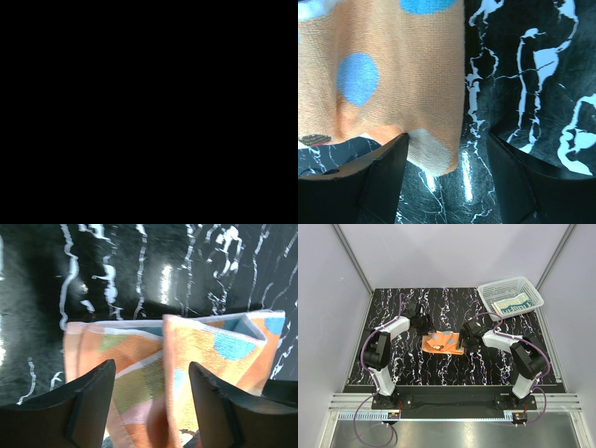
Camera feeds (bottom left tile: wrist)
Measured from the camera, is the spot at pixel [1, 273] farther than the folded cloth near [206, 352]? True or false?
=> False.
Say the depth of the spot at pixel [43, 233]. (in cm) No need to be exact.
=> Roughly 12 cm.
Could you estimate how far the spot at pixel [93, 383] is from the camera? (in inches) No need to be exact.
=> It's roughly 4 in from the lens.
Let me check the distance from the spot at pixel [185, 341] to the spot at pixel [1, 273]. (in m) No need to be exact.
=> I get 0.14 m.
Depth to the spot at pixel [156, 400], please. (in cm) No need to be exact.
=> It's roughly 17 cm from the lens.
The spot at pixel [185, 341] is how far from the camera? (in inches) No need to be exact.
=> It's roughly 7 in from the lens.
